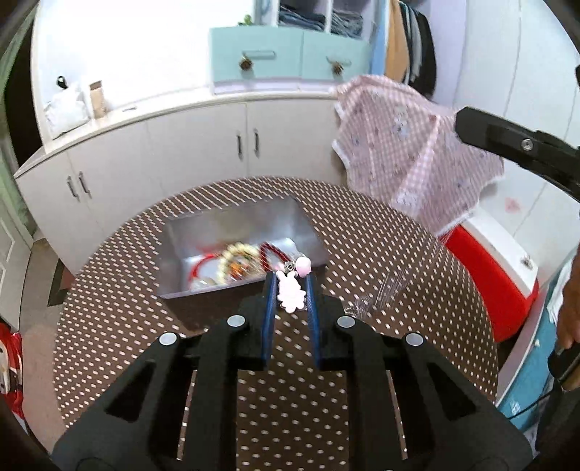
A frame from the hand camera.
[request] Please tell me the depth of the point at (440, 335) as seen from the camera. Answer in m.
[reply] Roughly 0.183 meters from the viewpoint.
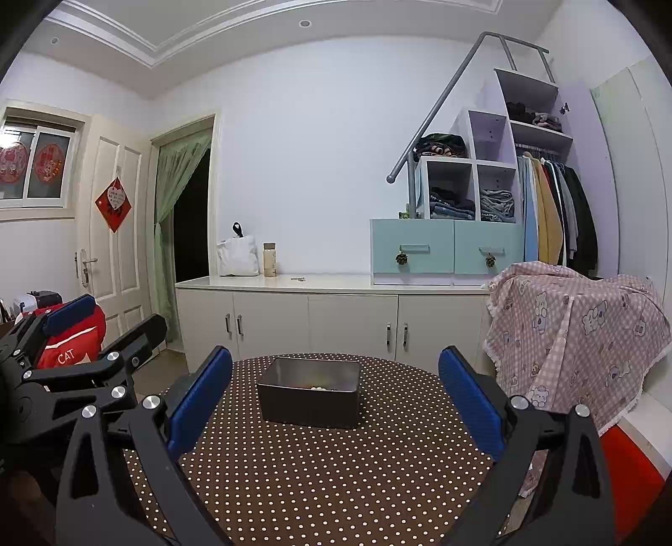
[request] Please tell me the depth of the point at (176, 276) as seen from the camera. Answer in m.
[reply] Roughly 2.288 meters from the viewpoint.
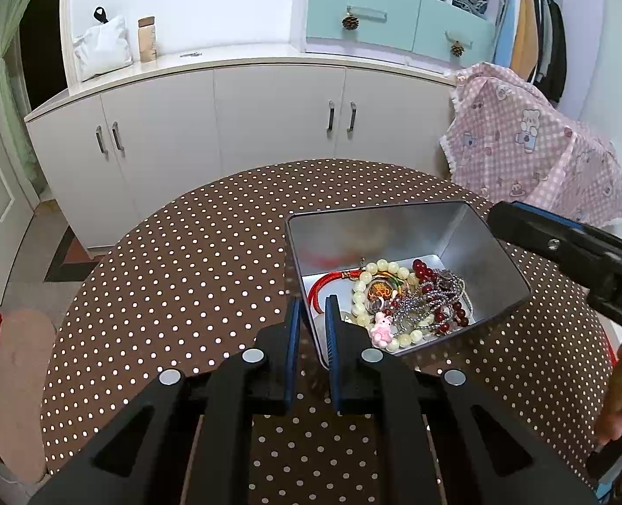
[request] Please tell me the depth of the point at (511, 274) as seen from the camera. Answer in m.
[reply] Roughly 0.140 meters from the viewpoint.
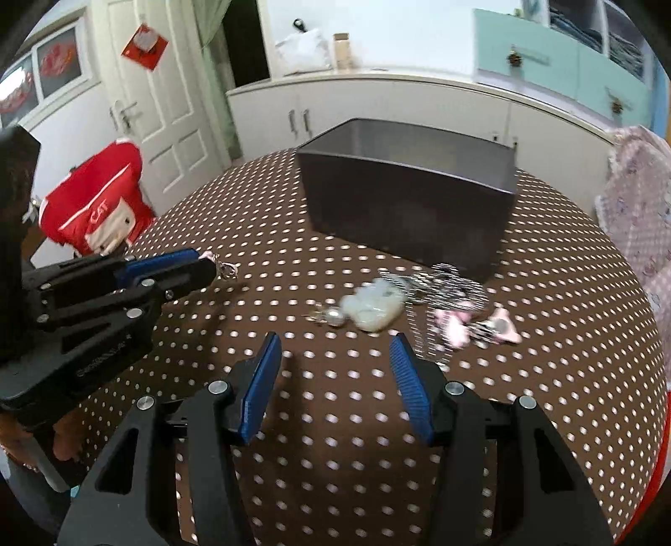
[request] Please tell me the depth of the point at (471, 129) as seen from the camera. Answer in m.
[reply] Roughly 0.635 meters from the viewpoint.
